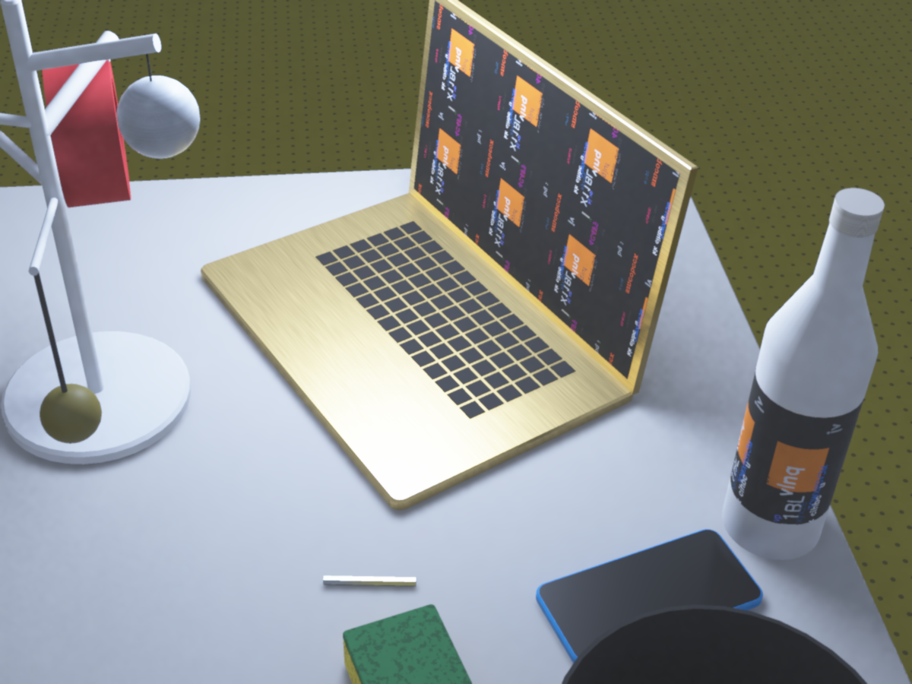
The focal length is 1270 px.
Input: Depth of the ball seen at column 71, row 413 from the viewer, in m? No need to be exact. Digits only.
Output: 0.83
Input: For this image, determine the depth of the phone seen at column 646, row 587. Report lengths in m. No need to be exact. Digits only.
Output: 0.93
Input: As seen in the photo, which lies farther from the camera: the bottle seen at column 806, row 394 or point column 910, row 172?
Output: point column 910, row 172
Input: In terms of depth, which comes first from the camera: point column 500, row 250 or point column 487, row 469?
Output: point column 487, row 469
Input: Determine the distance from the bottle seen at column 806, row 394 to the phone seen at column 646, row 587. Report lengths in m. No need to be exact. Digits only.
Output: 0.19
